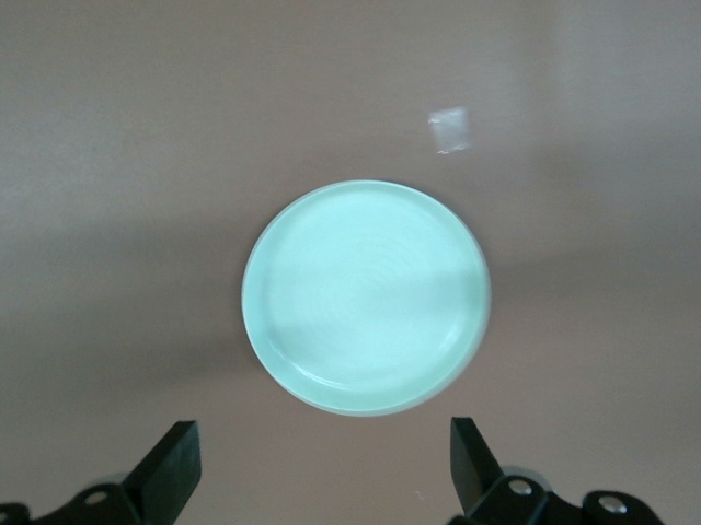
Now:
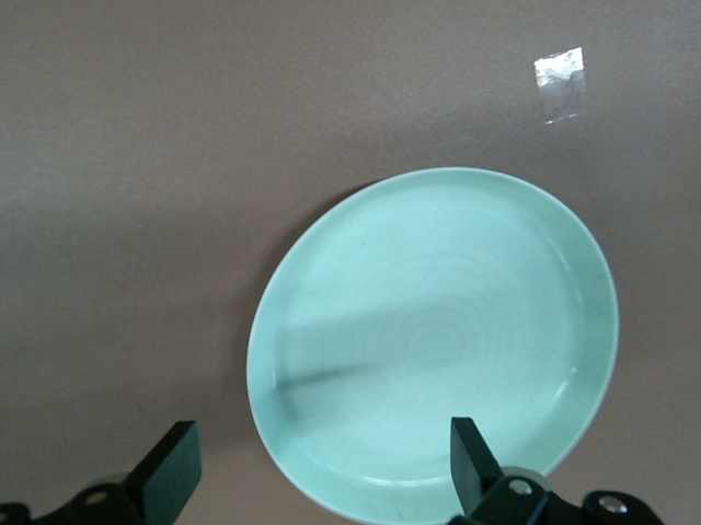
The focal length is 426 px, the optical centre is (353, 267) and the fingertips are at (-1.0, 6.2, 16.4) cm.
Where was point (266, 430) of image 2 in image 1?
[265, 359]
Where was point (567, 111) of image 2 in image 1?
[453, 146]
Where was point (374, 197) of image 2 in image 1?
[322, 197]
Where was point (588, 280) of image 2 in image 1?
[469, 257]
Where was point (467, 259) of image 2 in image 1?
[387, 239]
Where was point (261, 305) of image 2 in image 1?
[248, 272]
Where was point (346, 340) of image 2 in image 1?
[309, 295]
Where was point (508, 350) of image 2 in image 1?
[419, 301]
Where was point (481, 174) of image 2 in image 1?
[390, 185]
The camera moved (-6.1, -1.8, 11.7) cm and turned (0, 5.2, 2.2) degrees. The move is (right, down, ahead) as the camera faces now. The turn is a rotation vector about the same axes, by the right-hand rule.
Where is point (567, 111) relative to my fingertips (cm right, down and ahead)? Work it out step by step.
In image 1: (453, 146)
Lens distortion: small
With the camera's turn undone = (453, 146) rotated by (0, -5.2, -2.2) degrees = (408, 145)
Disparity in x = 408 - 567 = -159 px
Pixels from centre = 408 - 353 = 55 px
Depth = (focal length × move right - pixels from centre × move ahead) / disparity = (426 × (-6.1) - 55 × 11.7) / (-159) = (-2598.6 - 643.5) / (-159) = -3242.1 / (-159) = 20.4 cm
Right of the camera ≈ 10.4 cm
Down from the camera ≈ -7.6 cm
From the fingertips = (right, down, depth) - fingertips = (10.4, -7.6, 20.4) - (-1.0, 6.2, 16.4) = (11.4, -13.8, 4.0) cm
Between the fingers? no
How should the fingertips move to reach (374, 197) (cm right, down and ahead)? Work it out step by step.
In image 1: (322, 197)
Lens distortion: small
With the camera's turn undone = (322, 197) rotated by (0, -5.2, -2.2) degrees = (280, 198)
Disparity in x = 280 - 374 = -94 px
Pixels from centre = 280 - 353 = -73 px
Depth = (focal length × move right - pixels from centre × move ahead) / disparity = (426 × (-6.1) - (-73) × 11.7) / (-94) = (-2598.6 - (-854.1)) / (-94) = -1744.5 / (-94) = 18.6 cm
Right of the camera = (x - centre x) × depth / focal length = (374 - 353) × 18.6 / 426 = 0.9 cm
Down from the camera = (y - centre y) × depth / focal length = (197 - 267) × 18.6 / 426 = -3.1 cm
From the fingertips = (right, down, depth) - fingertips = (0.9, -3.1, 18.6) - (-1.0, 6.2, 16.4) = (1.9, -9.3, 2.2) cm
Between the fingers? no
